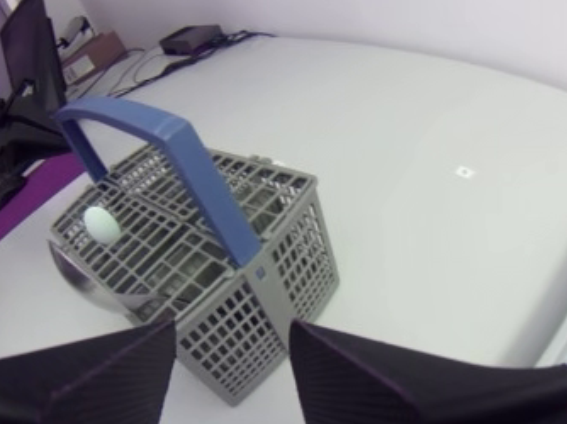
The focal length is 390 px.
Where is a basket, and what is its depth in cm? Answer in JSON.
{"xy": [221, 267], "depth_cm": 23.0}
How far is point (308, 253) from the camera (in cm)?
26.9
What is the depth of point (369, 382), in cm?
7.3
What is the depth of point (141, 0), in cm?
144.1
